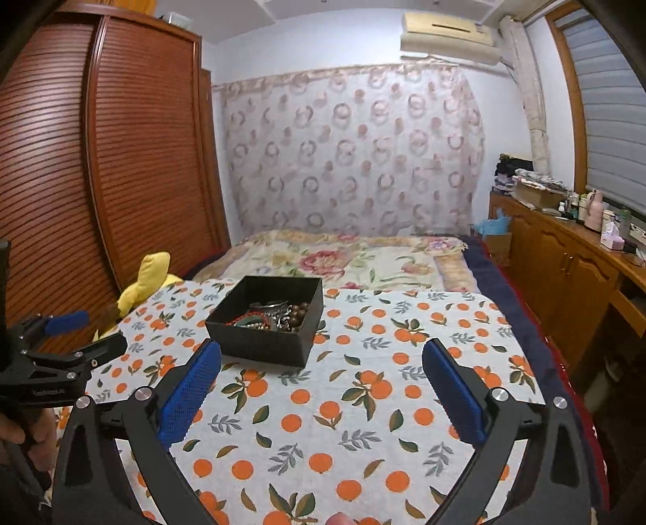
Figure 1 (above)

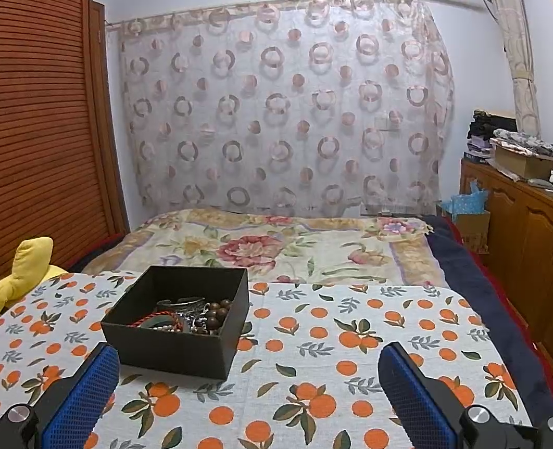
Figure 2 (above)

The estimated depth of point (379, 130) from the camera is 7 feet.
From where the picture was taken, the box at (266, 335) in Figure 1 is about 1 foot away.
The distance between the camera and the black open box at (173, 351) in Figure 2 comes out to 1 foot.
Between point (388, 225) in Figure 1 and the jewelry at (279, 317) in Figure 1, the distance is 6 feet.
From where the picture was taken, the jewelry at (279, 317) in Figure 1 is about 1 foot away.
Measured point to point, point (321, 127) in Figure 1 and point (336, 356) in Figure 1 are 7 feet apart.
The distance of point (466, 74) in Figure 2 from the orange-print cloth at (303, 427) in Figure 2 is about 8 feet.
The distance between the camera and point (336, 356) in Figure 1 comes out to 1 foot.
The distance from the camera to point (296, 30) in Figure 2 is 6 feet.
